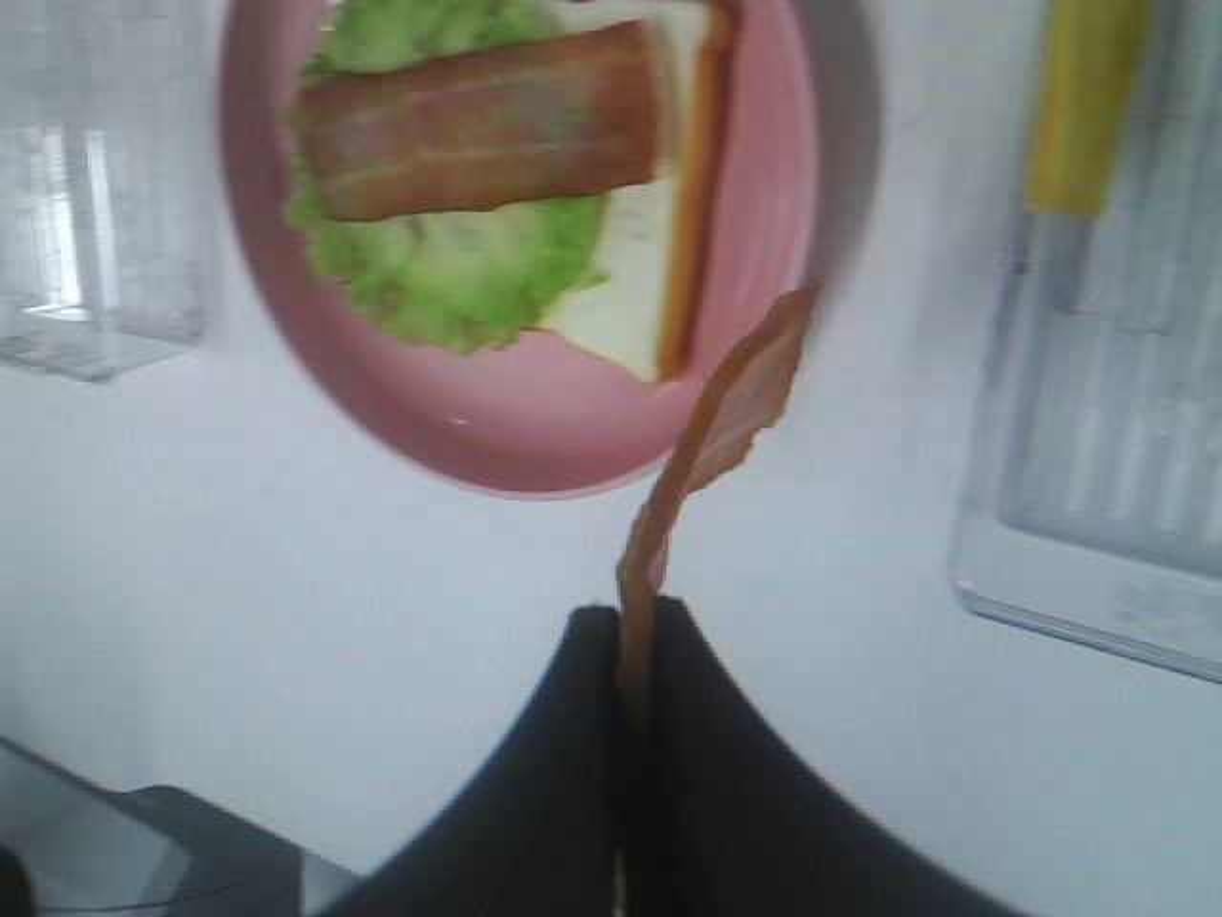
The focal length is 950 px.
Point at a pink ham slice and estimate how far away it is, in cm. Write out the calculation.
Pixel: (541, 119)
Edges: (467, 53), (494, 205)
Size in pixels = sqrt((494 - 467)**2 + (205 - 53)**2) = 154 px
Actual size ~ 4.3 cm
Depth = focal length * actual size / size in pixels = 950 * 4.3 / 154 = 26.5 cm
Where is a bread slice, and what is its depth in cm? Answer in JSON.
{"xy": [631, 319], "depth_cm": 28.3}
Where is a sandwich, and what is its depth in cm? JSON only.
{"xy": [506, 157], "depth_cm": 27.9}
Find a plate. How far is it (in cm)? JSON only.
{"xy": [537, 419], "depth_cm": 32.3}
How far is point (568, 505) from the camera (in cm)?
33.6
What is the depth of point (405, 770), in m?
0.399
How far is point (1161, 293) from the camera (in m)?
0.246
